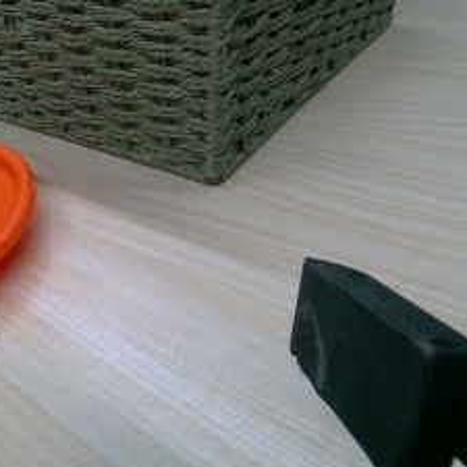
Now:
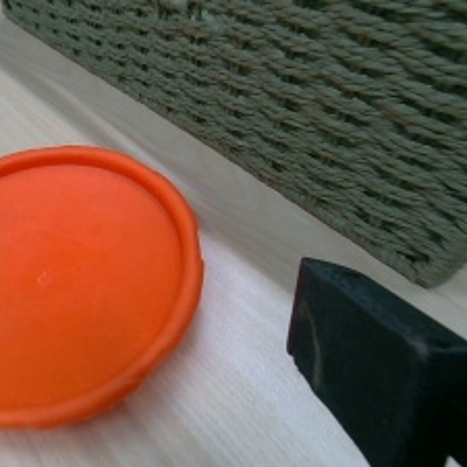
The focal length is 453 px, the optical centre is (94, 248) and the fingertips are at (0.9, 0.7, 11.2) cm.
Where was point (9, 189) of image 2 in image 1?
out of view
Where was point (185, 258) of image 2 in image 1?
[22, 198]
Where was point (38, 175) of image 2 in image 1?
out of view
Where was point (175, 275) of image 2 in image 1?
[16, 211]
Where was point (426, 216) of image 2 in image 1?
[190, 122]
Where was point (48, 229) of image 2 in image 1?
out of view
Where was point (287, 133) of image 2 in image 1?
[92, 96]
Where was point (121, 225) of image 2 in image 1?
out of view
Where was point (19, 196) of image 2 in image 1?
out of view
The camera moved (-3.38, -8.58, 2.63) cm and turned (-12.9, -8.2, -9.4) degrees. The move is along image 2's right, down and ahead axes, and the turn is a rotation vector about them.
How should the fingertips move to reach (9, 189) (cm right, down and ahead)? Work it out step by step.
Match in image 1: out of view, so can't triangulate
Depth ≈ 24.6 cm
Right of the camera = (x - centre x) × depth / focal length = (9 - 94) × 24.6 / 453 = -4.6 cm
Down from the camera = (y - centre y) × depth / focal length = (189 - 248) × 24.6 / 453 = -3.2 cm
Offset = (right, down, depth) - fingertips = (-4.6, -3.2, 24.6) - (0.9, 0.7, 11.2) = (-5.5, -3.9, 13.4) cm
Between the fingers? no
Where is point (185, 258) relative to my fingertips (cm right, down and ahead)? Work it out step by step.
Match in image 1: (22, 198)
Lens distortion: small
Without the rotation = (22, 198) rotated by (12.9, 8.2, 9.4) degrees = (103, 85)
Disparity in y = 85 - 258 = -173 px
Pixels from centre = 85 - 248 = -163 px
Depth = (focal length × move down - pixels from centre × move ahead) / disparity = (453 × (-8.58) - (-163) × 2.63) / (-173) = (-3886.74 - (-428.69)) / (-173) = -3458.05 / (-173) = 20.0 cm
Right of the camera = (x - centre x) × depth / focal length = (185 - 94) × 20.0 / 453 = 4.0 cm
Down from the camera = (y - centre y) × depth / focal length = (258 - 248) × 20.0 / 453 = 0.4 cm
Offset = (right, down, depth) - fingertips = (4.0, 0.4, 20.0) - (0.9, 0.7, 11.2) = (3.1, -0.3, 8.8) cm
Between the fingers? no
